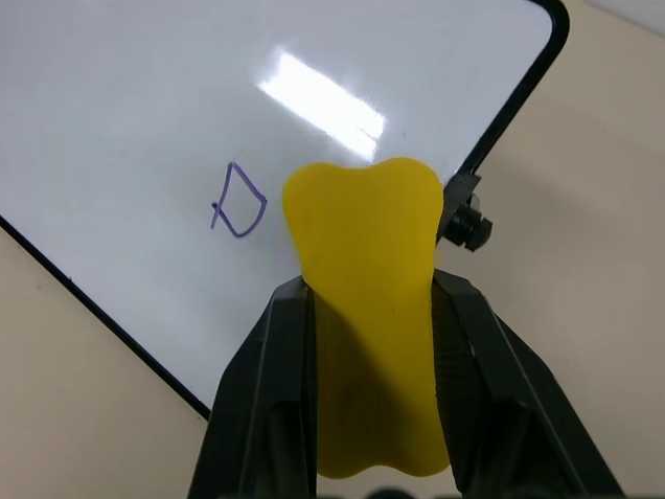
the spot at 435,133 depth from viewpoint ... 6 in
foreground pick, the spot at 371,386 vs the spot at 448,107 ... the spot at 371,386
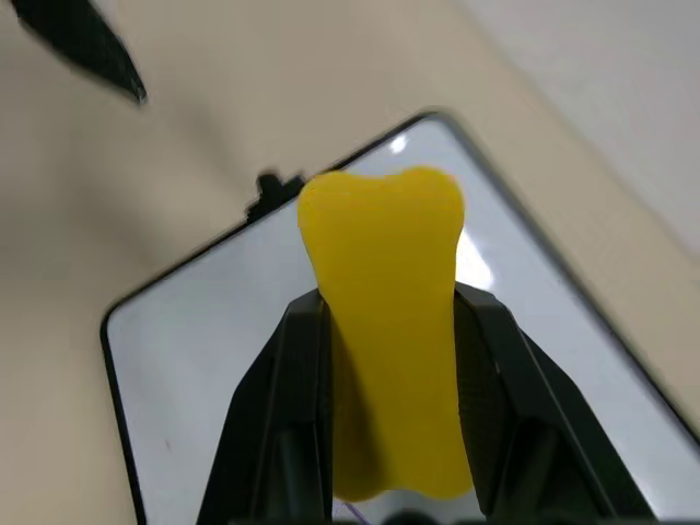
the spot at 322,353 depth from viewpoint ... 3 in
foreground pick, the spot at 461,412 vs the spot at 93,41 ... the spot at 461,412
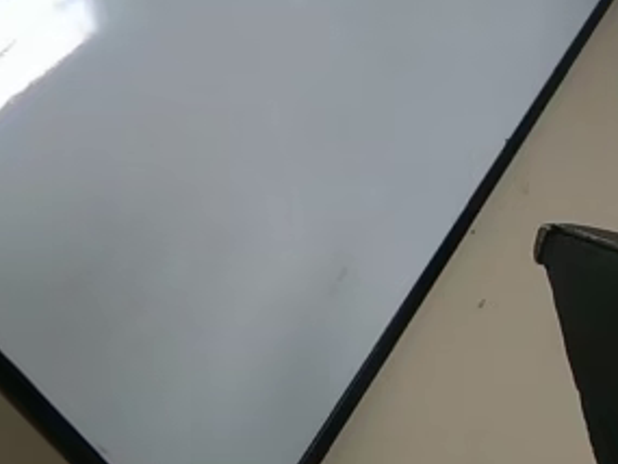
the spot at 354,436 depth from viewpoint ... 8 in
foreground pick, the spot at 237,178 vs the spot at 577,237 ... the spot at 577,237
